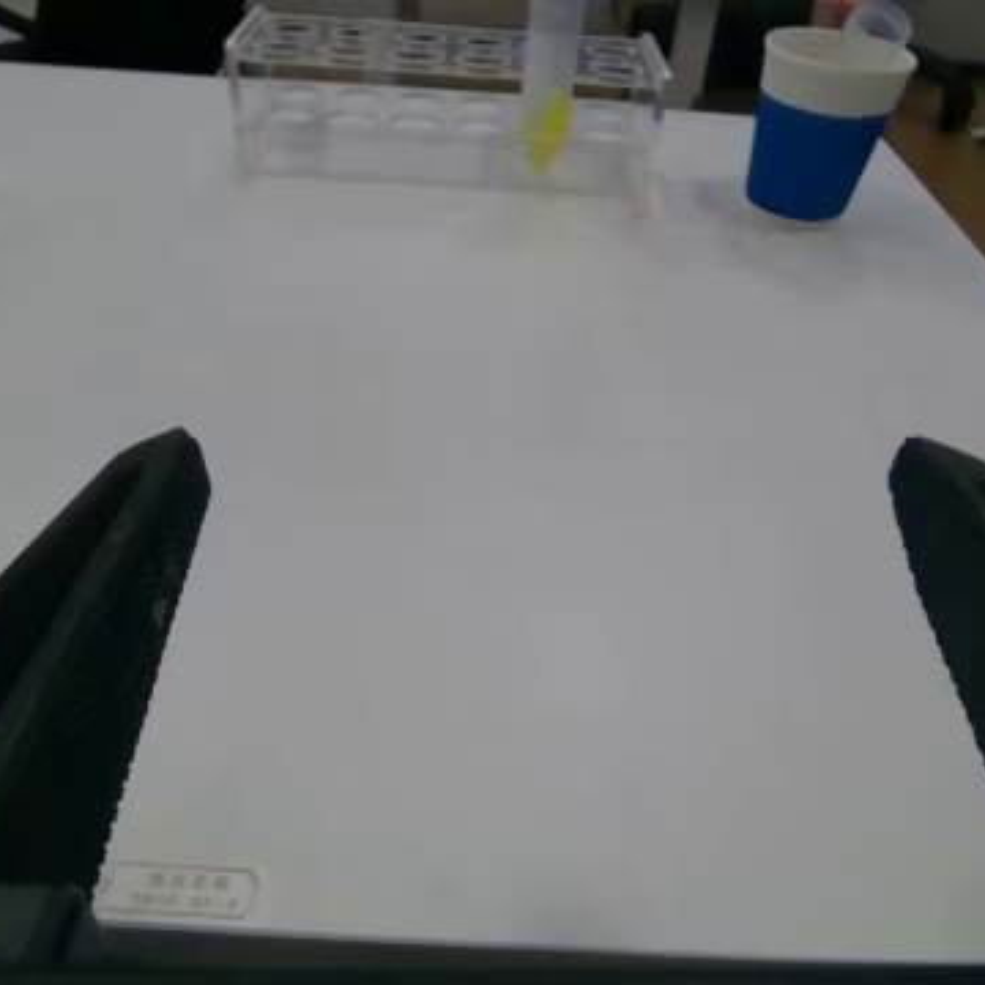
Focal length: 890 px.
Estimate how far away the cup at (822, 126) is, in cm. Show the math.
Real size ≈ 6.5 cm
Opposite edges: (758, 117), (880, 134)
Size in the image = √((880 − 758)² + (134 − 117)²) = 123 px
Depth = focal length × real size / size in the image = 890 × 6.5 / 123 = 47.0 cm
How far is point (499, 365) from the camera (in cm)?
39.3
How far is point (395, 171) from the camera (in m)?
0.52
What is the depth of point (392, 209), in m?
0.50
